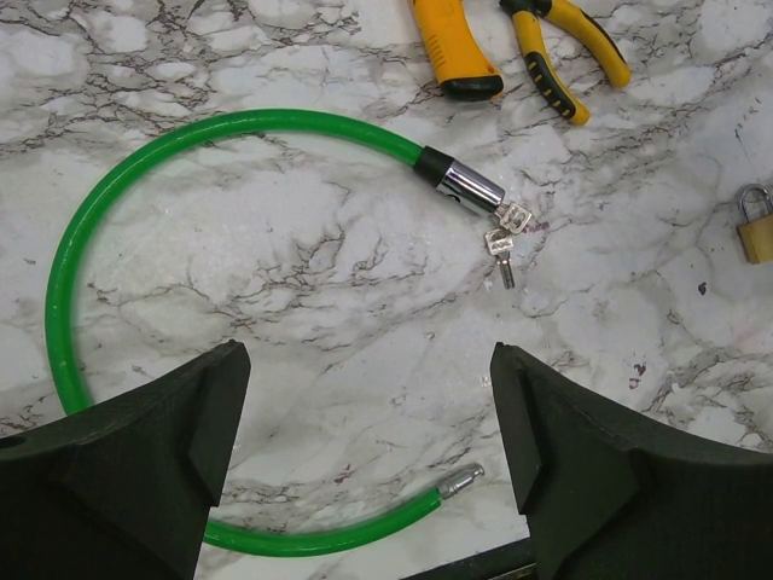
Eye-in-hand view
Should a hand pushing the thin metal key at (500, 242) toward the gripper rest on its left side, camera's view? no
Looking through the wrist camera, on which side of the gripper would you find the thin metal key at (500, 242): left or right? right
